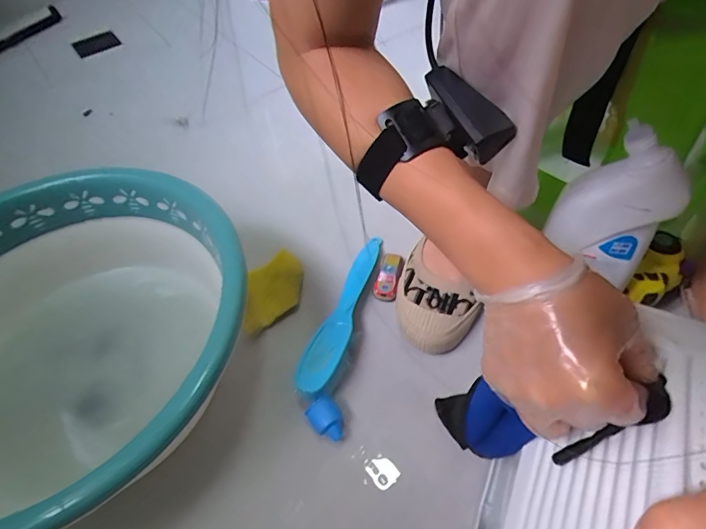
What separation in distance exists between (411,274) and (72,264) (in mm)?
412

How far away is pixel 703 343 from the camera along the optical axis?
0.270 m

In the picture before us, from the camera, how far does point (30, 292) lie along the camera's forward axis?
51.2 cm

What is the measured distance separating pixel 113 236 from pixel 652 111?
59.6cm

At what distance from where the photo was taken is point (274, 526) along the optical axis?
1.298 feet

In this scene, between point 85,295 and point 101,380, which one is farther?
point 85,295

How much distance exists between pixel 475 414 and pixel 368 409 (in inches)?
4.83

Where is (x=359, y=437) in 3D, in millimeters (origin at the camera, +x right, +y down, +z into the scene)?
(6, 172, 432)

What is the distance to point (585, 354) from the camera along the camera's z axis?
0.223m

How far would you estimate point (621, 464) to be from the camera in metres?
0.253

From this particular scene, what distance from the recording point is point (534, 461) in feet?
1.014

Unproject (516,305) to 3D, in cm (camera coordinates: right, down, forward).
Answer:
(9.2, 2.3, 24.6)

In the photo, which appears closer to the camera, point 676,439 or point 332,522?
point 676,439

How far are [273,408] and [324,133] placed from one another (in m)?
0.298

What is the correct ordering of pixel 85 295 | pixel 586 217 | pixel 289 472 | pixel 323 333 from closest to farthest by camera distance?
pixel 586 217, pixel 289 472, pixel 323 333, pixel 85 295

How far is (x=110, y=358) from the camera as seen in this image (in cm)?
51.1

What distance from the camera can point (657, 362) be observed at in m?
0.266

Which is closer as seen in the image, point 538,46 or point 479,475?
point 538,46

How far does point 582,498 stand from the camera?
0.859ft

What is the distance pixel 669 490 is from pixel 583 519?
5.1 cm

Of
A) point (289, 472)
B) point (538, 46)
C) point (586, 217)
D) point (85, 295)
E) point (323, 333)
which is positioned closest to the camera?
point (538, 46)

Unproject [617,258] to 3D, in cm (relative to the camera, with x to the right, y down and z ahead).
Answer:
(24.2, -0.5, 39.8)
